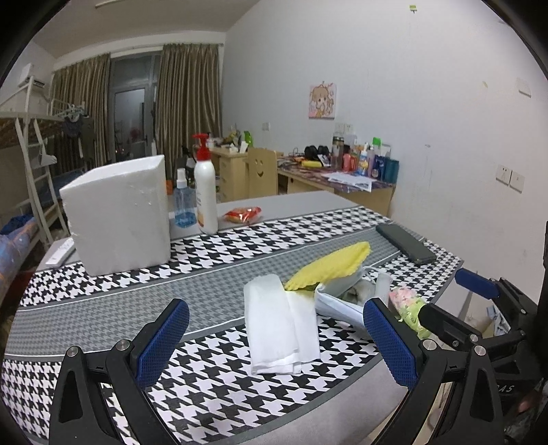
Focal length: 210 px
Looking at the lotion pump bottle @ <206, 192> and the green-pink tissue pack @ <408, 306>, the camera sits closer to the green-pink tissue pack.
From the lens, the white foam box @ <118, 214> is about 244 millimeters away.
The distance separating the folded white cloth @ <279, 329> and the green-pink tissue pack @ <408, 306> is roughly 163 millimeters.
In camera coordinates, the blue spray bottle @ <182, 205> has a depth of 423 millimeters.
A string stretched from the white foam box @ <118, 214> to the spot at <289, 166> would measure 1060 millimeters.
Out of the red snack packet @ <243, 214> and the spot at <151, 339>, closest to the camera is the spot at <151, 339>.
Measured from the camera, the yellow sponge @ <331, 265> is 223 millimeters away.
